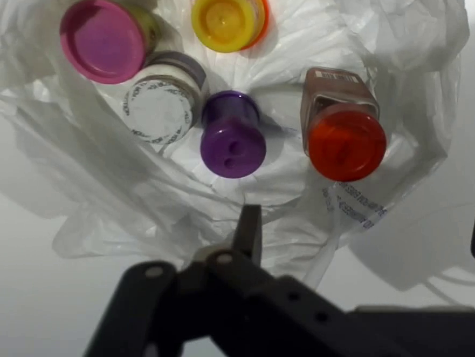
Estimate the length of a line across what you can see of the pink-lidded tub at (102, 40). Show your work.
Physical span ~ 5.1 cm
Edges: (100, 83), (116, 3)
Span in pixels = sqrt((116 - 100)**2 + (83 - 3)**2) = 82 px
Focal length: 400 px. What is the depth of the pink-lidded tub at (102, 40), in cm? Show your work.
Distance from the camera = focal length * physical span / span in pixels = 400 * 5.1 / 82 = 24.9 cm
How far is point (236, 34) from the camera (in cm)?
24.0
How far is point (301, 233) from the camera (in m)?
0.265
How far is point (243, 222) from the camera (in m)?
0.139
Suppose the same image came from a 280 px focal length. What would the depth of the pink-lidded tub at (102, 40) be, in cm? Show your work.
Distance from the camera = focal length * physical span / span in pixels = 280 * 5.1 / 82 = 17.4 cm
